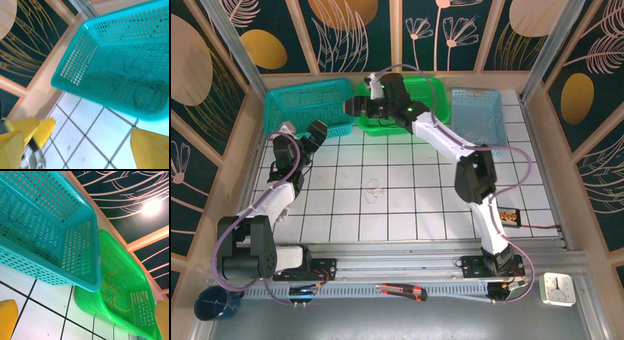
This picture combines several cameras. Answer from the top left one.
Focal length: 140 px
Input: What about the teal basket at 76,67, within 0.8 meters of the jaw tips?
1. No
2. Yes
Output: 2.
